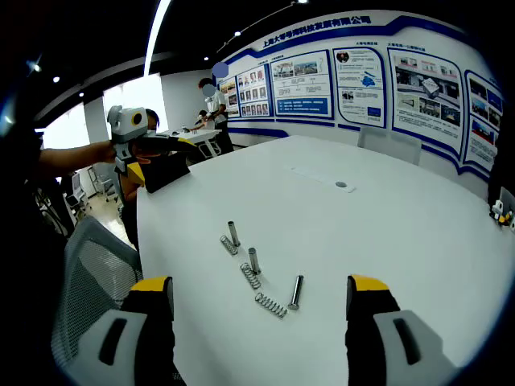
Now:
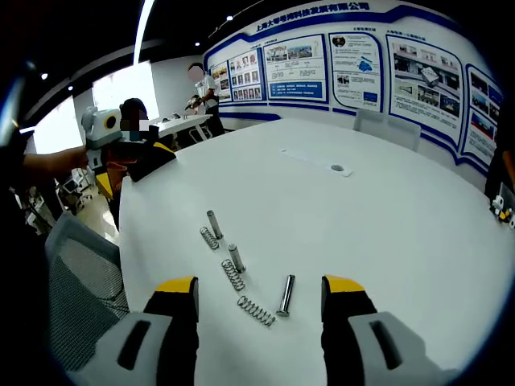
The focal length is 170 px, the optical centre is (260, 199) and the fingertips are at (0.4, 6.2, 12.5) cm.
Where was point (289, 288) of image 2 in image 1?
[298, 286]
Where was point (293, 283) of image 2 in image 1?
[302, 281]
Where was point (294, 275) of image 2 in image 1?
[302, 275]
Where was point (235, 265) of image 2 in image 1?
[252, 268]
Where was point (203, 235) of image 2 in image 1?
[223, 242]
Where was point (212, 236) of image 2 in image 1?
[231, 244]
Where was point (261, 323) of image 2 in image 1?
[275, 315]
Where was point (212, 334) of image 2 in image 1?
[232, 325]
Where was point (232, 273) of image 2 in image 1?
[249, 274]
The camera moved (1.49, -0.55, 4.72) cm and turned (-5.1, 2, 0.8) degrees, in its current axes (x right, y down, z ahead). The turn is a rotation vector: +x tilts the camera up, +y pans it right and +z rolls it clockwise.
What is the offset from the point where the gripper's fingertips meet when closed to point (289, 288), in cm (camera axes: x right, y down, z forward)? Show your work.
In image 1: (298, 286)
Lens distortion: noticeable, but triangulation still works here
Without the rotation = (298, 286) rotated by (5.1, -2, -0.8) degrees = (291, 267)
Shift in y = 267 - 288 = -21 px
Pixels from centre = 267 - 199 = 68 px
Depth = (focal length · move down - pixels from centre · move ahead) / shift = (170 · (-0.55) - 68 · 4.72) / (-21) = (-93.5 - 320.96) / (-21) = -414.46 / (-21) = 19.7 cm
Right of the camera ≈ 3.7 cm
Down from the camera ≈ 11.6 cm
Offset = (right, down, depth) - fingertips = (3.7, 11.6, 19.7) - (0.4, 6.2, 12.5) = (3.3, 5.4, 7.2) cm
If I closed now, would that point be between the fingertips? no
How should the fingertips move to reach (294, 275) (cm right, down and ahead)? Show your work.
In image 1: (302, 275)
Lens distortion: too large to triangulate
Depth by eye ≈ 21.3 cm
Right of the camera ≈ 4.6 cm
Down from the camera ≈ 10.4 cm
Offset = (right, down, depth) - fingertips = (4.6, 10.4, 21.3) - (0.4, 6.2, 12.5) = (4.2, 4.2, 8.8) cm
If I closed now, would that point be between the fingertips? no
